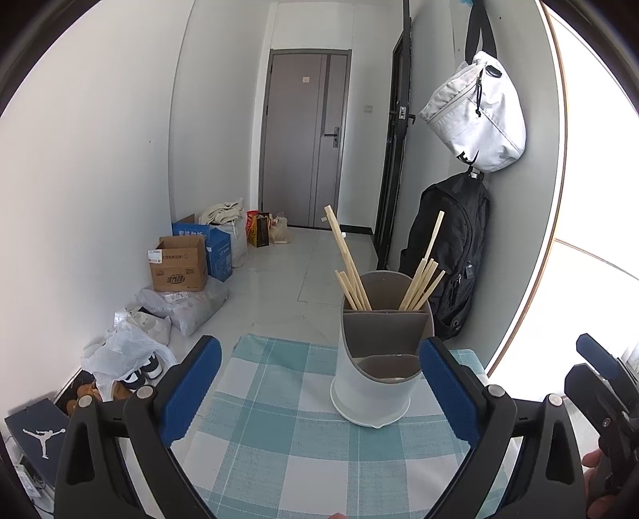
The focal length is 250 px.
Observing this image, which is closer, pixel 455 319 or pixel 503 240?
pixel 503 240

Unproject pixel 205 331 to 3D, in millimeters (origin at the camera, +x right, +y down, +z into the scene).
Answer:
(-511, 262, 1005)

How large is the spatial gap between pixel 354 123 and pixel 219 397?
2.513 m

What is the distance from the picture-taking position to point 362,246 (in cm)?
221.5

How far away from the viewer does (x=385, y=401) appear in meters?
0.246

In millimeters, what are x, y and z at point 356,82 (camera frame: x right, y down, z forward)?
(375, -1914, 1900)

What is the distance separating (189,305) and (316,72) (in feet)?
7.985

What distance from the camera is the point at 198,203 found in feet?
4.832

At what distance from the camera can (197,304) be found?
1010mm

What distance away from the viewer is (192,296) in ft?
3.380

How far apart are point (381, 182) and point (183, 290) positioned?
6.795 feet

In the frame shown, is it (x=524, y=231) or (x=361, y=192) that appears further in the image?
(x=361, y=192)

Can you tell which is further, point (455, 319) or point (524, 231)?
point (455, 319)

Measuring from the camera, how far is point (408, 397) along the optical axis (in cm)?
27.2

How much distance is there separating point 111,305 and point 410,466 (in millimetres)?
1128

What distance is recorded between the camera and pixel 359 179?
2.356 m

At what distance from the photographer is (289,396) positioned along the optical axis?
317 millimetres

